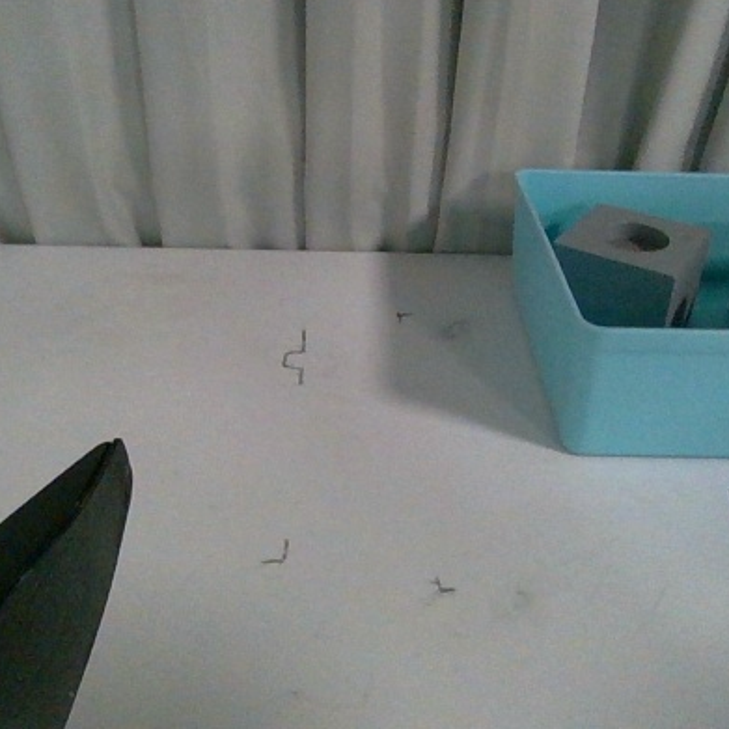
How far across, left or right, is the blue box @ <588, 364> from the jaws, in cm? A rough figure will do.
About 13 cm right, I think.
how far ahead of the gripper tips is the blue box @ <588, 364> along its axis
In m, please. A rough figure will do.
Close to 0.28 m.
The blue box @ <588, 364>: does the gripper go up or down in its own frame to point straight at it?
It's down in the gripper's frame.
